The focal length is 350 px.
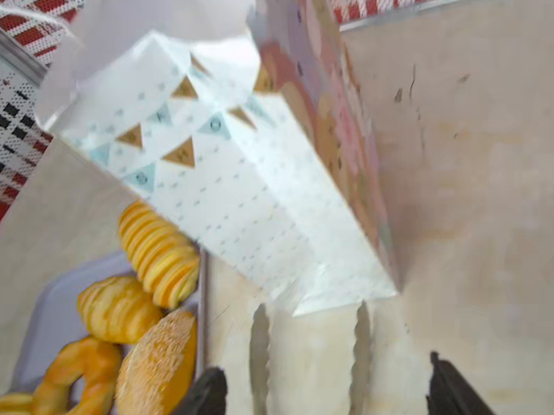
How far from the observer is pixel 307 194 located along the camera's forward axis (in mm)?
196

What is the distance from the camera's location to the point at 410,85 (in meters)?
0.413

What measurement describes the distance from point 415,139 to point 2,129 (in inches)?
32.48

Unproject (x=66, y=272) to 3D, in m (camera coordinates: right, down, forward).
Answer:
(-0.296, 0.086, 0.559)

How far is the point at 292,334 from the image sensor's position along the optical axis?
34.2cm

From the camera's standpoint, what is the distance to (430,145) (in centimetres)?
36.1

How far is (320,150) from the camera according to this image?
0.170 meters

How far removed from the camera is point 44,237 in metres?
0.631

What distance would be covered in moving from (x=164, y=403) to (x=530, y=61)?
1.602 feet

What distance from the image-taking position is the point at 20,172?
0.820m

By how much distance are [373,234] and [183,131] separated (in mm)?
148

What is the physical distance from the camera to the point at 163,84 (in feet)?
0.500

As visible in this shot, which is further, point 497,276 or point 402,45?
point 402,45

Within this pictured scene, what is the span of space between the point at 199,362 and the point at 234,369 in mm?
38

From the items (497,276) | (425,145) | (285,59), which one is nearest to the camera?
(285,59)

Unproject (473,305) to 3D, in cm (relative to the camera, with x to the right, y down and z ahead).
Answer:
(16.4, 7.6, 27.3)

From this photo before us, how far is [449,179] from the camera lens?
1.091ft

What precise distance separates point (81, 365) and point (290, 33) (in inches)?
16.28

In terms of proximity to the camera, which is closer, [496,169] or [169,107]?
[169,107]

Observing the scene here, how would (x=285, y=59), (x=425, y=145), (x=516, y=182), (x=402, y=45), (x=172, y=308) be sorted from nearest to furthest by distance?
1. (x=285, y=59)
2. (x=516, y=182)
3. (x=425, y=145)
4. (x=172, y=308)
5. (x=402, y=45)

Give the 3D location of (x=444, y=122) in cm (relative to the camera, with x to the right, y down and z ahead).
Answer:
(18.8, -8.9, 36.5)

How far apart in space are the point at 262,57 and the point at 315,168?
0.061 meters

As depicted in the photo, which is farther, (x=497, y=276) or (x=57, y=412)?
(x=57, y=412)
